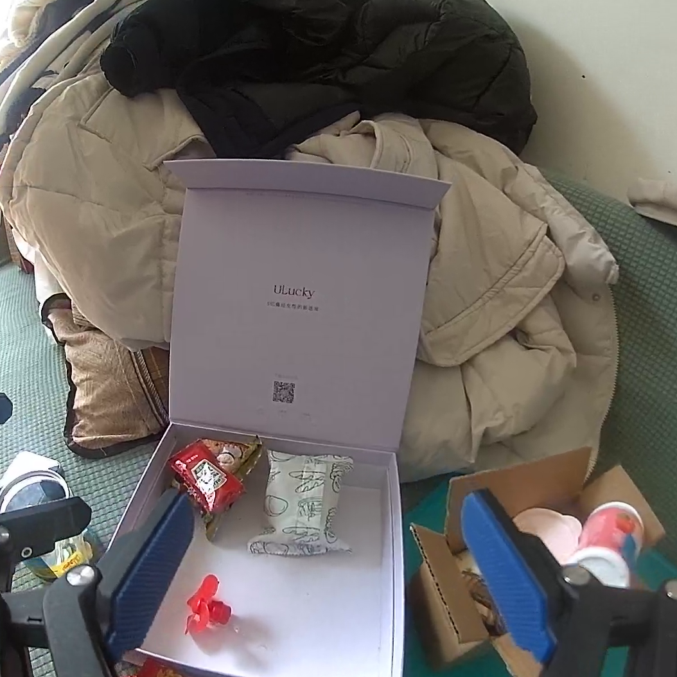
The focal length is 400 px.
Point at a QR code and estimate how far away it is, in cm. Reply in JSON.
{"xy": [282, 388], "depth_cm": 35.2}
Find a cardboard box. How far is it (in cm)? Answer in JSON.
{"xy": [532, 484], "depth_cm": 25.6}
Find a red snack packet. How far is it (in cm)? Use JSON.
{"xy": [211, 487], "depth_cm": 30.8}
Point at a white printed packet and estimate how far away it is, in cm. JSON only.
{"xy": [304, 487], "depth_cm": 32.6}
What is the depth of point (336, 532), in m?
0.347
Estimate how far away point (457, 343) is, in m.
0.374
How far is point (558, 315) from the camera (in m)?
0.379
